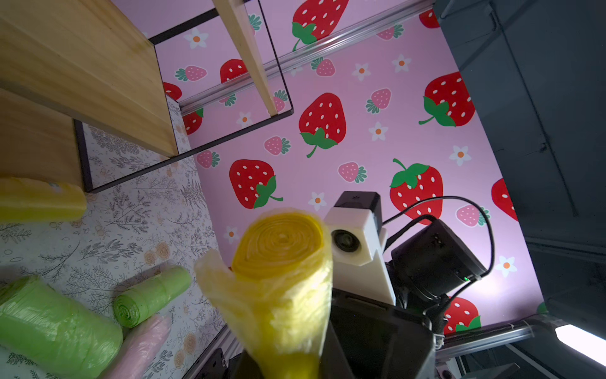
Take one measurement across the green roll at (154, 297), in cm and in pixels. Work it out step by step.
Real size ≈ 5.3 cm
Edge pixels: (143, 281), (161, 308)
Size in the image = sqrt((161 - 143)^2 + (308 - 281)^2) = 32 px
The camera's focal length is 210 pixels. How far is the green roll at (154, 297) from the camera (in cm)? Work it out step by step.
Distance from the camera = focal length * real size / size in the image = 210 * 5.3 / 32 = 34.8 cm
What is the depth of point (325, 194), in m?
0.714
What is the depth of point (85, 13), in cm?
24.0
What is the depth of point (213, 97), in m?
0.756
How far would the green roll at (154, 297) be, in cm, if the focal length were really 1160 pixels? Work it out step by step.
Distance from the camera = focal length * real size / size in the image = 1160 * 5.3 / 32 = 192.1 cm
